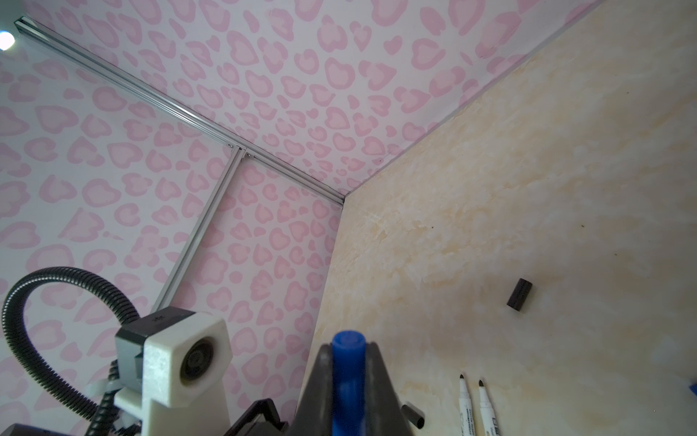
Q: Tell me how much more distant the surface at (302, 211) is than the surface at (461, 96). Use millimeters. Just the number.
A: 360
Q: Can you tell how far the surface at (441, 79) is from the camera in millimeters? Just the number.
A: 520
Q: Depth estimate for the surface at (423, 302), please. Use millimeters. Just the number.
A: 409
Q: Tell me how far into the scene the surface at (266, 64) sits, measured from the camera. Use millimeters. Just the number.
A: 585
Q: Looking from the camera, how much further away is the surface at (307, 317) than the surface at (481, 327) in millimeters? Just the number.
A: 489
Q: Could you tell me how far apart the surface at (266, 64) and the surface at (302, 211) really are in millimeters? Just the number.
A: 449
